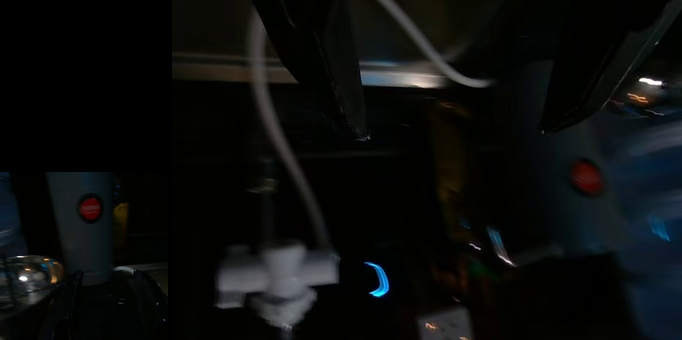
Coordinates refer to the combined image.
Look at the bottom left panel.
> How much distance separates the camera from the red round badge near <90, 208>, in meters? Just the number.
0.243
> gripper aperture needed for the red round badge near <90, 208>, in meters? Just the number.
0.041
